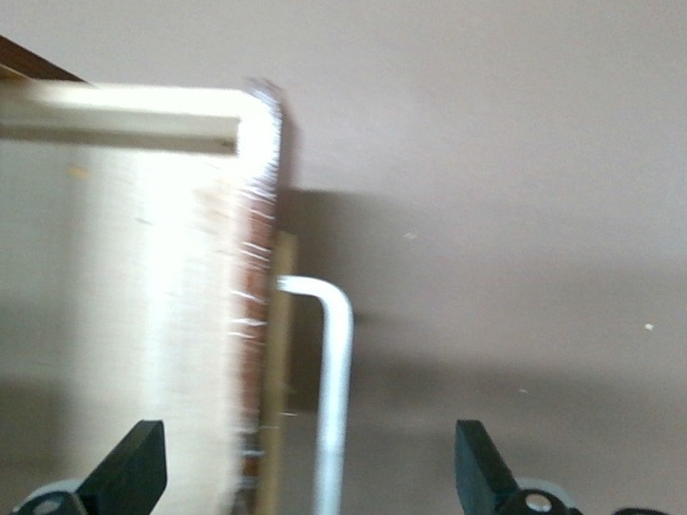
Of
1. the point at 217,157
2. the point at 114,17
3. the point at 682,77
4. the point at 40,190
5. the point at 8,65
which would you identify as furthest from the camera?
the point at 114,17

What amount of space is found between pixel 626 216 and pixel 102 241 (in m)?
0.348

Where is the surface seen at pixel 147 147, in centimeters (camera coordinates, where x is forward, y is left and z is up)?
(25.1, 10.0, 5.6)

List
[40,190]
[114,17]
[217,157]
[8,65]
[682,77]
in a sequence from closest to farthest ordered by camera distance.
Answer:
[8,65] < [40,190] < [217,157] < [682,77] < [114,17]

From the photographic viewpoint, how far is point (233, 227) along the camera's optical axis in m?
0.266

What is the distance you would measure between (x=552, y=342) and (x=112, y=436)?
11.72 inches

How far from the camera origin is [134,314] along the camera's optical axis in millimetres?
261

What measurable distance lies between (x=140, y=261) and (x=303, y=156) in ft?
0.538

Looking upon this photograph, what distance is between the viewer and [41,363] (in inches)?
9.44

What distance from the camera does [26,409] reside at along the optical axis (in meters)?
0.236

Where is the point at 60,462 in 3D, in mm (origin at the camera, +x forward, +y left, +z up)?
(246, 142, -103)

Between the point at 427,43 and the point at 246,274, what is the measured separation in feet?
0.857

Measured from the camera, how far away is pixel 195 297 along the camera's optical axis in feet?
0.876

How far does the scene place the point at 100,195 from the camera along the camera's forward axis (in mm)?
246

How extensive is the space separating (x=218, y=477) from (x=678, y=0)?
442mm

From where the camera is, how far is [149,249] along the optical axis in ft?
0.851

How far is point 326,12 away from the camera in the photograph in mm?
377

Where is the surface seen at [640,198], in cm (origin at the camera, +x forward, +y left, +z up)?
(35.8, -21.6, 4.3)

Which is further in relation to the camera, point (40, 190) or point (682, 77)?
point (682, 77)

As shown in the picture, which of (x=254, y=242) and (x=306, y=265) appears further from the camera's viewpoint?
(x=306, y=265)

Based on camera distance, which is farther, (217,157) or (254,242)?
(217,157)

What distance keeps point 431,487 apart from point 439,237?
0.624 ft

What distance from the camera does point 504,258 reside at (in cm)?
36.7
